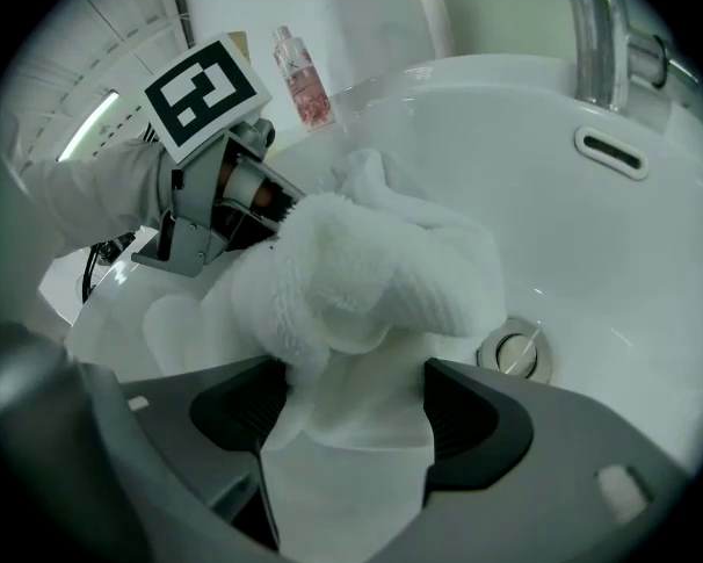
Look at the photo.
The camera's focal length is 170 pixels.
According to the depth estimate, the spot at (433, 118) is 16.2 centimeters from the camera.
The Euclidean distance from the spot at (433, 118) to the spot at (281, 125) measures 26.8 centimeters.
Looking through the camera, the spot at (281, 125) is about 24.9 centimeters away.
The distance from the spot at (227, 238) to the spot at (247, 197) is 3.9 centimeters.
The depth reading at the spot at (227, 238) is 11.9 centimeters.
